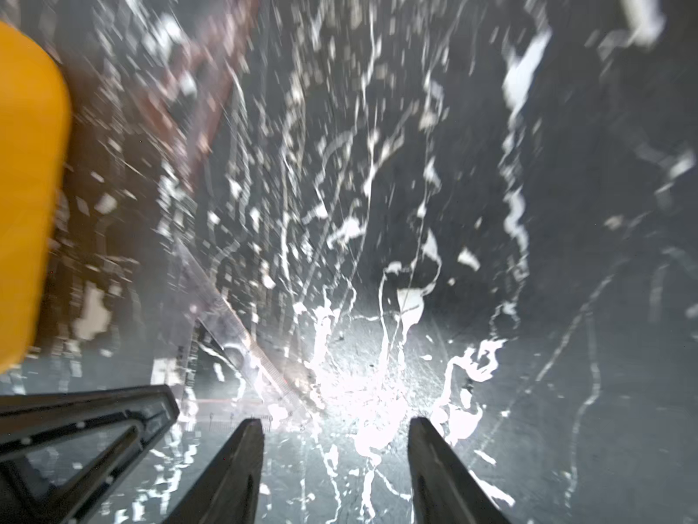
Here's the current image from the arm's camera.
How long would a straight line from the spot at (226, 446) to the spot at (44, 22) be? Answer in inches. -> That's roughly 11 inches.
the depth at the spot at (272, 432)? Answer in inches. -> It's about 7 inches away.
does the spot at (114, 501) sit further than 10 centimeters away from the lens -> yes
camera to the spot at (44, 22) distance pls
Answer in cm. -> I'd say 19 centimeters.
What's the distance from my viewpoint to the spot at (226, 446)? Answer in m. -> Roughly 0.08 meters.
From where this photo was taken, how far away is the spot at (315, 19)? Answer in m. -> Roughly 0.16 meters.
